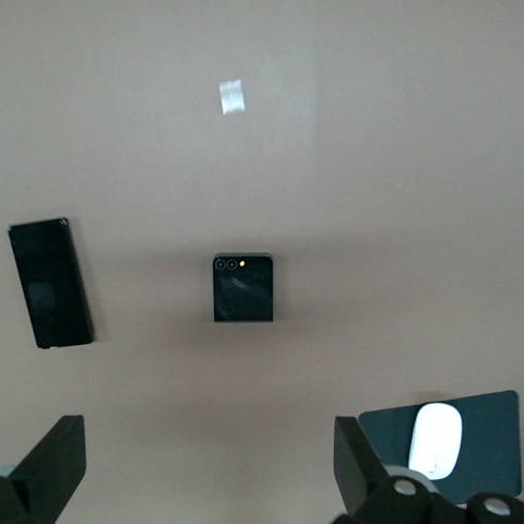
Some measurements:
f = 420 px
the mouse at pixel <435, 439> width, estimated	0.06 meters
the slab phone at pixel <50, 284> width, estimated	0.07 meters
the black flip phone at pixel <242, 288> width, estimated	0.07 meters
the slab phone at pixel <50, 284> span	0.16 meters
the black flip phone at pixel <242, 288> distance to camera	0.50 meters
